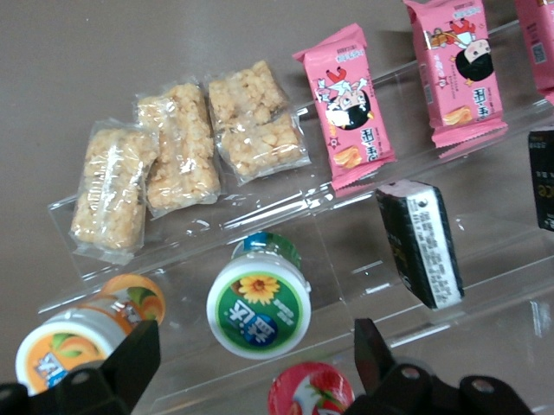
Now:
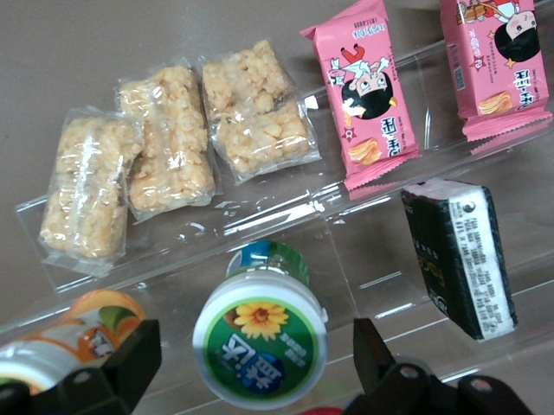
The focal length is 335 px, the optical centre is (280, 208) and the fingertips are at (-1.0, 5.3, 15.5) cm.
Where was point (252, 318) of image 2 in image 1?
[252, 287]
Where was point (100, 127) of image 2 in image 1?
[123, 137]
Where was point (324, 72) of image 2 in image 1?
[312, 90]
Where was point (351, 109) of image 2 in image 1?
[336, 121]
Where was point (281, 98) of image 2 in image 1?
[277, 112]
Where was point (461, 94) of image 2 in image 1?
[431, 107]
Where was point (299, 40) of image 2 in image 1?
[292, 59]
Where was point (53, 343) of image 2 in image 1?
[97, 311]
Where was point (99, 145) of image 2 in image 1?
[122, 153]
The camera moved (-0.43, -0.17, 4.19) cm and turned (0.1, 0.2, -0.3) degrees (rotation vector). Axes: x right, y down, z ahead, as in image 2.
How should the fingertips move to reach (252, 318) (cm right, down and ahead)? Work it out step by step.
In image 1: (252, 287)
Lens distortion: small
Without the rotation = (252, 287) rotated by (-0.1, -0.2, 0.3) degrees = (250, 287)
Parallax in y = 287 − 318 = -31 px
Pixels from centre = 287 − 208 = 79 px
Depth = (focal length × move down − pixels from centre × move ahead) / parallax = (335 × (-0.17) − 79 × 4.19) / (-31) = (-56.95 − 331.01) / (-31) = -387.96 / (-31) = 12.5 cm
Right of the camera = (x − centre x) × depth / focal length = (252 − 280) × 12.5 / 335 = -1.0 cm
Down from the camera = (y − centre y) × depth / focal length = (318 − 208) × 12.5 / 335 = 4.1 cm
From the fingertips = (right, down, depth) − fingertips = (-1.0, 4.1, 12.5) − (-1.0, 5.3, 15.5) = (0.0, -1.2, -3.0) cm
Would closing now pinch that exact spot? maybe
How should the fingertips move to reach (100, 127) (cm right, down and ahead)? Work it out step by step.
In image 1: (123, 137)
Lens distortion: small
Without the rotation = (123, 137) rotated by (-0.1, -0.2, 0.3) degrees = (122, 137)
Parallax in x = 122 − 100 = 22 px
Pixels from centre = 122 − 280 = -158 px
Depth = (focal length × move right − pixels from centre × move ahead) / parallax = (335 × (-0.43) − (-158) × 4.19) / 22 = (-144.05 − (-662.02)) / 22 = 517.97 / 22 = 23.5 cm
Right of the camera ≈ -12.8 cm
Down from the camera ≈ -5.7 cm
From the fingertips = (right, down, depth) − fingertips = (-12.8, -5.7, 23.5) − (-1.0, 5.3, 15.5) = (-11.8, -11.0, 8.0) cm
Would closing now pinch that exact spot? no
